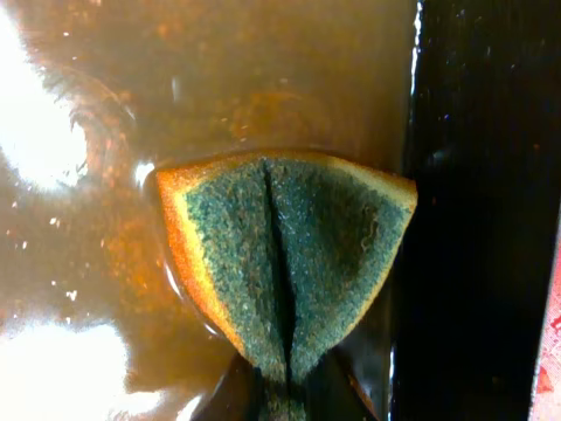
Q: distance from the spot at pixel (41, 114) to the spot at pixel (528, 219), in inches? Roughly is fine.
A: Roughly 4 inches.
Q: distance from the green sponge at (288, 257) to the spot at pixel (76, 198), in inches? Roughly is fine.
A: Roughly 2 inches.
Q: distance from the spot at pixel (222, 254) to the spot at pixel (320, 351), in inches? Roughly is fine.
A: Roughly 1 inch.
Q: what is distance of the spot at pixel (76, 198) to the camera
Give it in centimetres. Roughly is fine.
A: 9 centimetres, roughly.
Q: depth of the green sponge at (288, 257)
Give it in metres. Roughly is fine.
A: Its depth is about 0.08 metres.
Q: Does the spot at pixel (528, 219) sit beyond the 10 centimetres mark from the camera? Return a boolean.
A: false
